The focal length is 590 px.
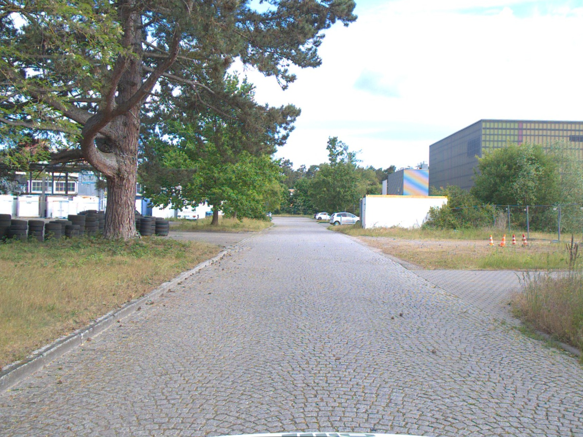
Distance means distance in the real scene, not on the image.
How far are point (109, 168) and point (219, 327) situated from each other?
1173cm

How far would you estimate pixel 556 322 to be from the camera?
8051mm

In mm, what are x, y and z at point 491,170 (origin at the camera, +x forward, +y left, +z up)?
(45019, -15350, 3466)

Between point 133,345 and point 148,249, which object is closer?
point 133,345

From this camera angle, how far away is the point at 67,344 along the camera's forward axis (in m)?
6.67

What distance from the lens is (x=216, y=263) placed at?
60.1 ft

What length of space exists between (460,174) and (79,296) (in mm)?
60464

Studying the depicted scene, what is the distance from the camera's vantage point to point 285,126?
23.6 meters

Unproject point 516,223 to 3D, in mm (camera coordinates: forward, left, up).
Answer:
(42509, -16318, -365)

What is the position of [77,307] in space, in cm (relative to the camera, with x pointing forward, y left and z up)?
(835, 302, -120)

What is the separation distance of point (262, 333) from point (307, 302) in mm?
2811

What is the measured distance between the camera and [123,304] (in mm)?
9301

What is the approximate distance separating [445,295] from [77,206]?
74203 millimetres

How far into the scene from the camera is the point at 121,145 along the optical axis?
18829mm

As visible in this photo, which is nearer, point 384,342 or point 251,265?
point 384,342

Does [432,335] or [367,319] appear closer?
[432,335]

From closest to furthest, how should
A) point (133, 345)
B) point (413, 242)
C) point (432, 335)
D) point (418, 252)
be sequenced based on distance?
point (133, 345)
point (432, 335)
point (418, 252)
point (413, 242)

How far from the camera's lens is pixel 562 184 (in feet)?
150

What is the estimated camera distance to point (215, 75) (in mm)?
13791

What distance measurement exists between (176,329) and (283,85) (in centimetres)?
1345

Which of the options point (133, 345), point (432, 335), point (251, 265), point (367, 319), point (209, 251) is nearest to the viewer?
point (133, 345)

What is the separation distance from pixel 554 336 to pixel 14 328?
6739 mm

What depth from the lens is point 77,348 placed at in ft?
22.3
